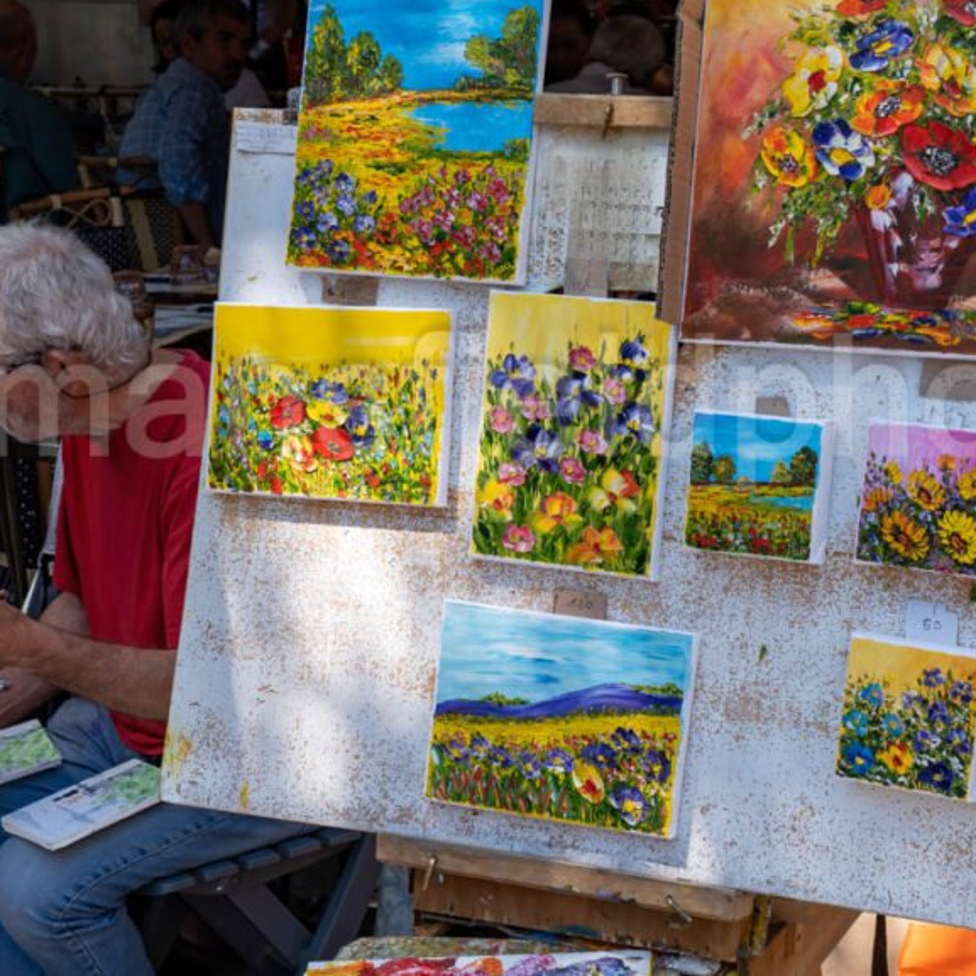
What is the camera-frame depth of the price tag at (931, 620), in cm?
212.5
